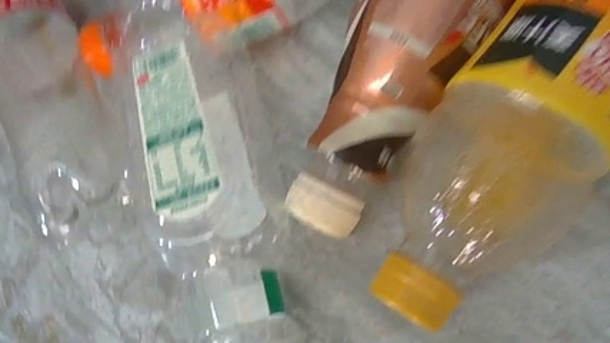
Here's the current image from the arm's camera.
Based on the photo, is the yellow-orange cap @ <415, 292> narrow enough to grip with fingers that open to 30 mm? Yes.
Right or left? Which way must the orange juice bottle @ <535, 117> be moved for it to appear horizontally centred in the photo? Left.
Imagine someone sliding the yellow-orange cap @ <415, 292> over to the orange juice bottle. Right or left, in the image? Right.
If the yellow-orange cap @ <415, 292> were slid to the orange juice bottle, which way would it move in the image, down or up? Up.
